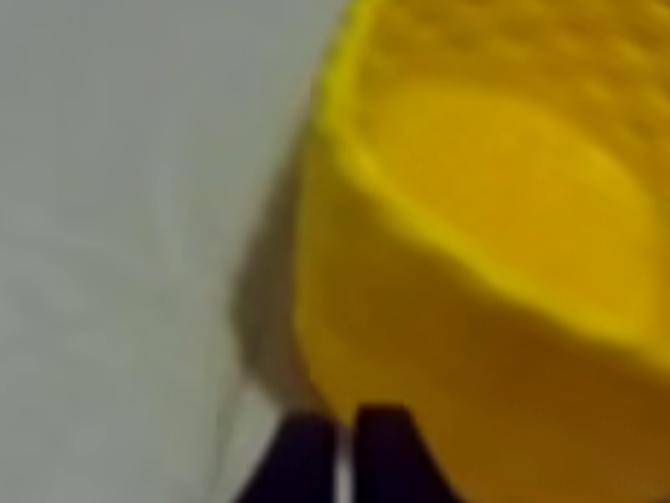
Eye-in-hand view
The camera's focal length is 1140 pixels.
Which has the larger depth value, the spot at pixel (402, 71) or the spot at pixel (332, 255)?
the spot at pixel (402, 71)
Report the depth value at the spot at pixel (223, 407). No need to be exact.
34 centimeters
What's nearer the camera in this picture, the spot at pixel (349, 80) or the spot at pixel (639, 27)?
the spot at pixel (349, 80)
I need the actual distance from the spot at pixel (223, 407) to the spot at pixel (639, 27), not the on-screen one. No need to be exact.
23 centimeters
What's the range from the camera to the spot at pixel (150, 19)? No need to be exact.
44 centimeters
Report the depth value at the spot at pixel (539, 448). No need to be exact.
30 centimeters
